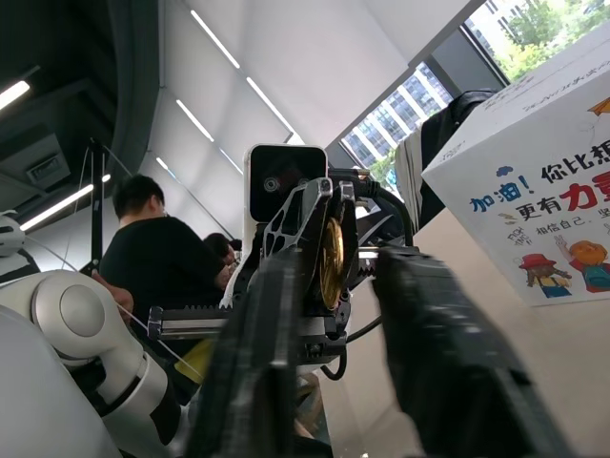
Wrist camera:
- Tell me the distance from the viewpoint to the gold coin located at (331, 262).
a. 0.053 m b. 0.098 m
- b
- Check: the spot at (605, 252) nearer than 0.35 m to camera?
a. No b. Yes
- b
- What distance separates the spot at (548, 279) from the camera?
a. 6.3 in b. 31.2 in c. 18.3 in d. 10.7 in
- d
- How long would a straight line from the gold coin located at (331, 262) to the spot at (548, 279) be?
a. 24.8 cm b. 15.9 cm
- a
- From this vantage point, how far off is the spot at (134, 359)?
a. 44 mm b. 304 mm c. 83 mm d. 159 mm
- b
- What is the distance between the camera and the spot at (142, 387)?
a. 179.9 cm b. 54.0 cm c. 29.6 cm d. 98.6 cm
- c
